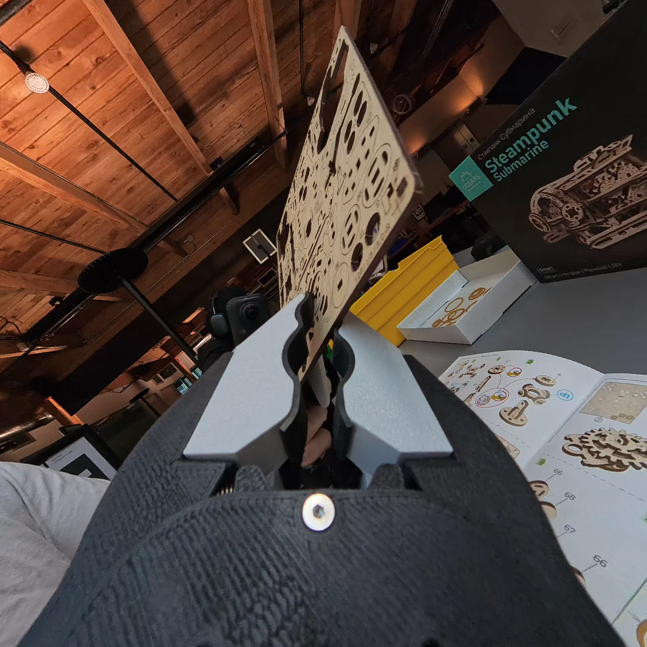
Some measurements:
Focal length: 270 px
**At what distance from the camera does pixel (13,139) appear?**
7.0 ft.

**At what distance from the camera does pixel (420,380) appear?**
0.3 ft.

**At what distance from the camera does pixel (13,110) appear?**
6.6 ft.

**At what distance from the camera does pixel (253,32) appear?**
9.2 ft.

